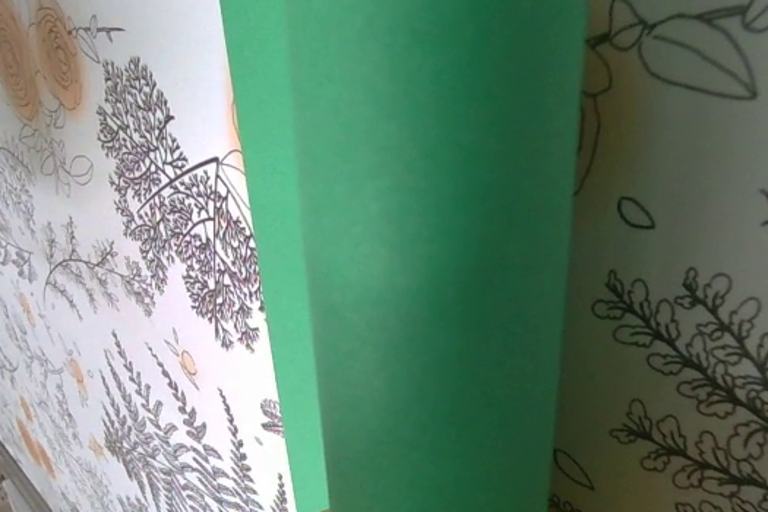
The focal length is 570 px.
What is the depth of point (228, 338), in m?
0.138
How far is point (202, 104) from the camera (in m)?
0.113
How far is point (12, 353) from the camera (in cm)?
34.2
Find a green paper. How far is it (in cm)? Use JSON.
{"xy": [435, 68], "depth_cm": 3.8}
